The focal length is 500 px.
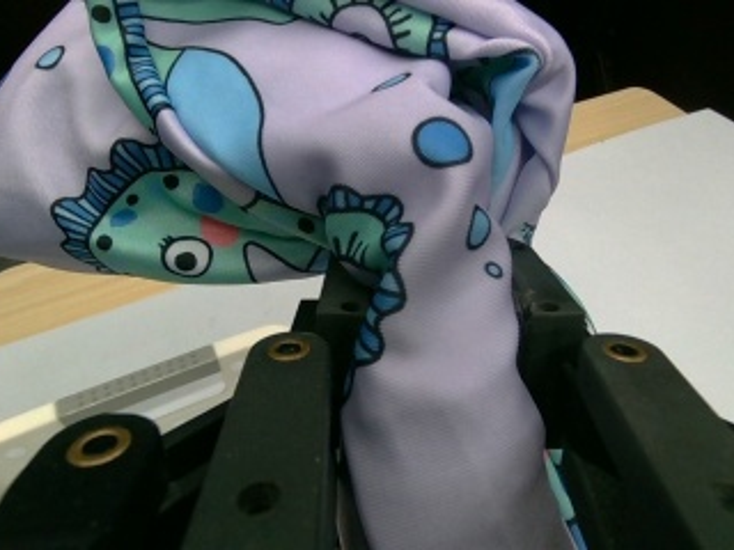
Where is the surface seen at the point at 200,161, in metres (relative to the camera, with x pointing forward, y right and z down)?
(0.091, -0.030, -0.020)

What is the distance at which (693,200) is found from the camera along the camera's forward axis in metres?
0.488

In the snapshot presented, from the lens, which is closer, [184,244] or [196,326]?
[184,244]

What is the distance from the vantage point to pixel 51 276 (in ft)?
1.378

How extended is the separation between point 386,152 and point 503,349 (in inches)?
1.45

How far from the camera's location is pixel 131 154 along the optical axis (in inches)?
3.93

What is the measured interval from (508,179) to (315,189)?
39mm

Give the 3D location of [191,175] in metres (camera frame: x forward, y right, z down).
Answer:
(0.102, -0.035, -0.020)

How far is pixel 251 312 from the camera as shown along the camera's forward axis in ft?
1.255

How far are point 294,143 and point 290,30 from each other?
0.079ft

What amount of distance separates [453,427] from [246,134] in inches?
2.38

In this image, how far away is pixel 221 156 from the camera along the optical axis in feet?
0.296

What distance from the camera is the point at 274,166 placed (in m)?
0.088

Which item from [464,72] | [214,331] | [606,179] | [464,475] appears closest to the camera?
[464,475]

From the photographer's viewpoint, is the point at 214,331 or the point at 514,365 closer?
the point at 514,365

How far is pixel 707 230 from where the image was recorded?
0.461 metres

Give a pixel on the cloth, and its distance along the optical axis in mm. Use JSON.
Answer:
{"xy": [430, 379], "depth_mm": 75}

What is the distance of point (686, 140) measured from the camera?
0.554 meters
